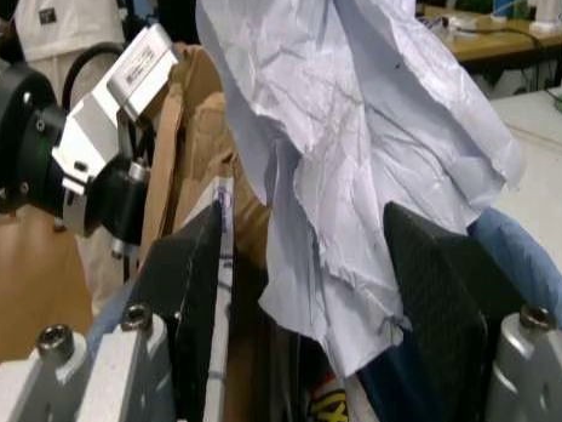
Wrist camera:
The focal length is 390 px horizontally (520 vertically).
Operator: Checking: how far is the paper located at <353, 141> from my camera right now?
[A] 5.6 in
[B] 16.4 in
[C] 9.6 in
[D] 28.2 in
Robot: A
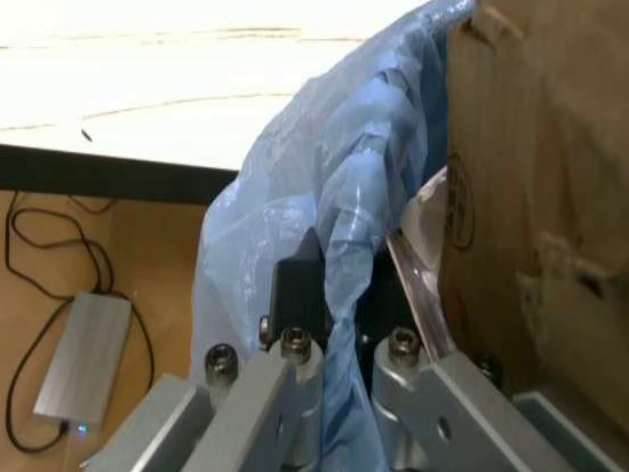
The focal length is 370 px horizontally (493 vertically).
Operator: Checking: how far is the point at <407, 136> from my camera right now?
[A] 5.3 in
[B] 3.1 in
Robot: A
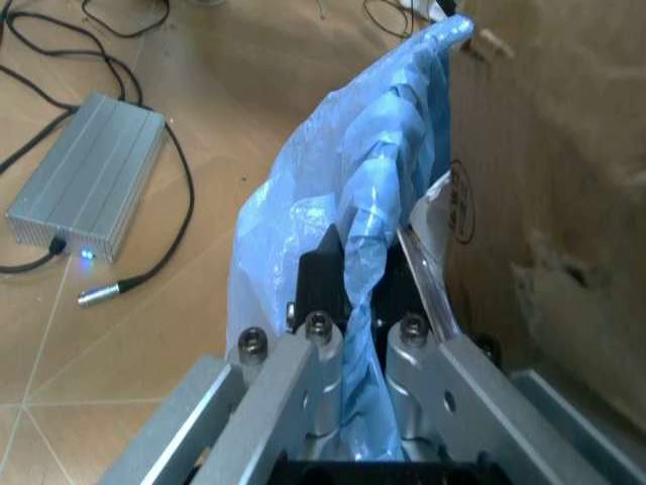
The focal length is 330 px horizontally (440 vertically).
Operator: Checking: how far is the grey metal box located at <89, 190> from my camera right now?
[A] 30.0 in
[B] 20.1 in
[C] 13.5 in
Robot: B
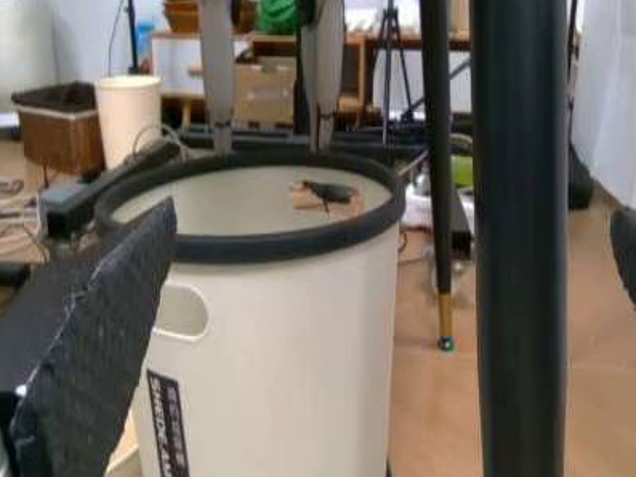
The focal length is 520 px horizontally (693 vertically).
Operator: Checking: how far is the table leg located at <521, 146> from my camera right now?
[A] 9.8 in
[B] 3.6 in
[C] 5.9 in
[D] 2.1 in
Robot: A
